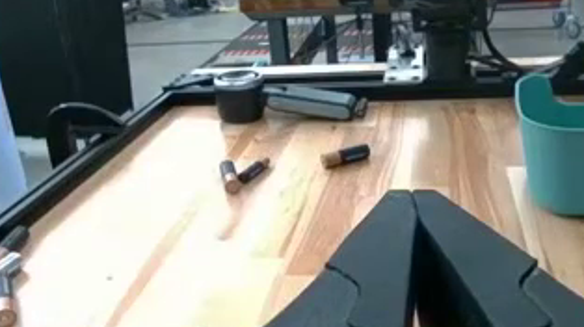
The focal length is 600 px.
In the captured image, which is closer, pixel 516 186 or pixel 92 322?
pixel 92 322

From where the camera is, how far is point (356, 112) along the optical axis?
0.712 metres

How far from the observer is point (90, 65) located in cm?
321.7

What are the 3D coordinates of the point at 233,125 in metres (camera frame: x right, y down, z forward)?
(-0.068, -0.047, 0.735)

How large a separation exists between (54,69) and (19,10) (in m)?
0.319

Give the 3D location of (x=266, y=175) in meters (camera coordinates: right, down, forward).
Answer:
(-0.023, 0.011, 0.596)

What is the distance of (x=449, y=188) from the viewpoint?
0.526 m

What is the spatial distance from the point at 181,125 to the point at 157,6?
5.313 m

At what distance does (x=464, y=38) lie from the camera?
0.719m

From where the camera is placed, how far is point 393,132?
65.6 centimetres

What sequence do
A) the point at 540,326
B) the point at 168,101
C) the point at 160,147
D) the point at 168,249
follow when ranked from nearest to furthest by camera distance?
the point at 540,326, the point at 168,249, the point at 160,147, the point at 168,101

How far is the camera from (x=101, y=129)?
2.294ft

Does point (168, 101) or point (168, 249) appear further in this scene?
point (168, 101)

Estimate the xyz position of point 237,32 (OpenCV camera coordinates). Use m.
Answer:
(-0.444, -1.088, 4.998)

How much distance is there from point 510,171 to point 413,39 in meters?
0.418

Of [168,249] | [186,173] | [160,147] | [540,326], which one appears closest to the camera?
[540,326]

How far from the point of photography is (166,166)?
642 millimetres

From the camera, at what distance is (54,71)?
3.102 meters

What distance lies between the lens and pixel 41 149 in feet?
10.923

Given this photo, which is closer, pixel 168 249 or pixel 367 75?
pixel 168 249

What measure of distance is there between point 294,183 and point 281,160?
0.055m

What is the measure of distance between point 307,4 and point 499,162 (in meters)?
1.341

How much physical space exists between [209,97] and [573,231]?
0.517 meters
